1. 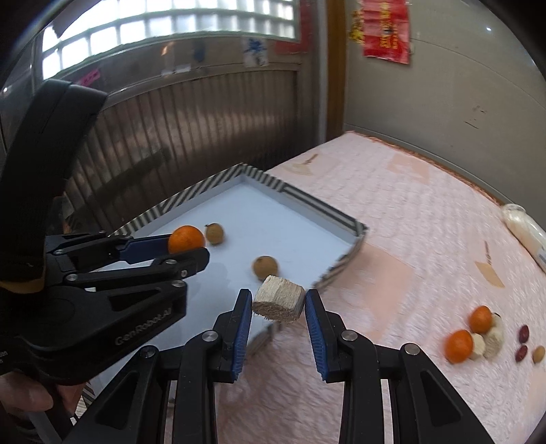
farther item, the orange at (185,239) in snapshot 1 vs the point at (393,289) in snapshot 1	point at (393,289) in snapshot 1
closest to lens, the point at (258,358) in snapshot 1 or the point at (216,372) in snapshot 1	point at (216,372) in snapshot 1
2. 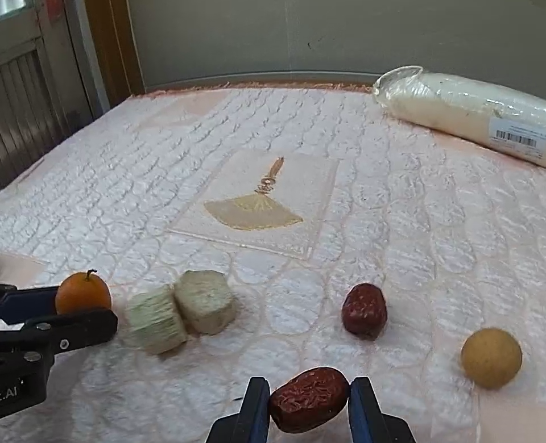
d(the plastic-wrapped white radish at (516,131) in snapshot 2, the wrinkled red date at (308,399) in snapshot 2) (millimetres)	315
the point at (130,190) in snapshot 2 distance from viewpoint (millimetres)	309
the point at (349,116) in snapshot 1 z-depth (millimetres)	658
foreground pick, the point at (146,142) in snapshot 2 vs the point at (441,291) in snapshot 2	point at (441,291) in snapshot 2
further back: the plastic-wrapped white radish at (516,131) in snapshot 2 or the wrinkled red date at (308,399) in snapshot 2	plastic-wrapped white radish
